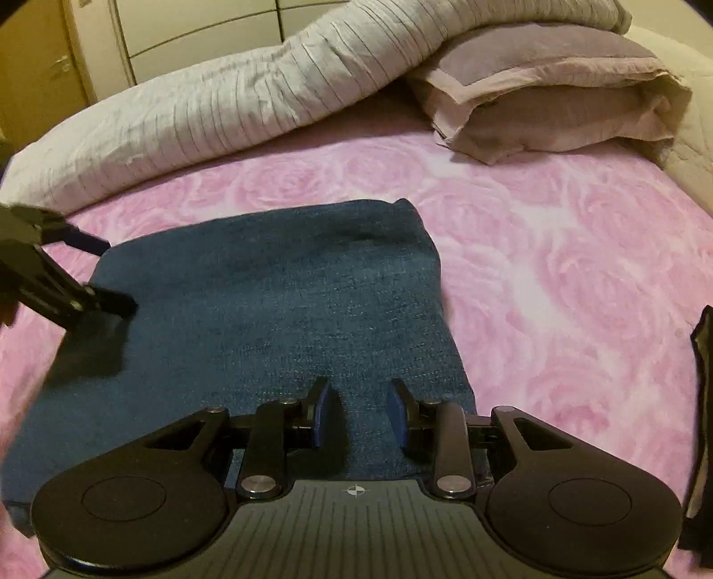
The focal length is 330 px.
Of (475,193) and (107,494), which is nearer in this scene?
(107,494)

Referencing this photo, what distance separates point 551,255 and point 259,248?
0.713 ft

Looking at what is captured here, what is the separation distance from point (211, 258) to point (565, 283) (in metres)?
0.249

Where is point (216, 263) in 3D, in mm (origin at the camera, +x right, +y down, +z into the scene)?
(-84, -30, 199)

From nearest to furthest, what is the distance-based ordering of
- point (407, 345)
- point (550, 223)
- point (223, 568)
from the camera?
point (223, 568), point (407, 345), point (550, 223)

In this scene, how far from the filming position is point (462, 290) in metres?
0.212

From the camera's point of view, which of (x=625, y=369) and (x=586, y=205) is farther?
(x=586, y=205)

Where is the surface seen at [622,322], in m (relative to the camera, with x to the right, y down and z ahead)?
(0.200, 0.009, 0.181)

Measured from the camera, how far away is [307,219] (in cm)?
20.4

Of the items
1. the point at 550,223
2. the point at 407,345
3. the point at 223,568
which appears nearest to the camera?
the point at 223,568

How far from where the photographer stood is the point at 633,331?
17.5cm

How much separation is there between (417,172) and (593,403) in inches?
10.08

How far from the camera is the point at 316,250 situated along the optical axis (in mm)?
197

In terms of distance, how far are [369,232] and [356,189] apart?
0.111 m

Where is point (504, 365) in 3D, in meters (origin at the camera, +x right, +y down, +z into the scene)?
(0.090, 0.032, 0.176)

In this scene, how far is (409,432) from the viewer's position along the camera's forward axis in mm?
94

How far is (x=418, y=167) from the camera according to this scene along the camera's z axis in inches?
12.16

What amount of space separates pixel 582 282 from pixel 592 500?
0.710ft

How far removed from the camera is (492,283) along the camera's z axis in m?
0.213

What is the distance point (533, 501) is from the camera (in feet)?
0.155

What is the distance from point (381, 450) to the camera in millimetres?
128

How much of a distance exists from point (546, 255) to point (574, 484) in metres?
0.222

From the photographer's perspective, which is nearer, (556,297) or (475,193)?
(556,297)
